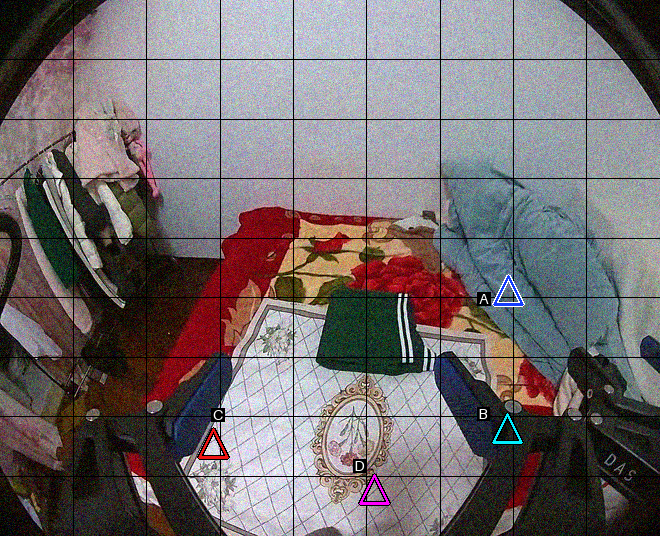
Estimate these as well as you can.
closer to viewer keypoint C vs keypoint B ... keypoint B
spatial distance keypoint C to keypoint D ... 554 mm
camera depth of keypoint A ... 958 mm
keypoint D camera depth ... 586 mm
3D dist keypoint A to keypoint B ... 1196 mm
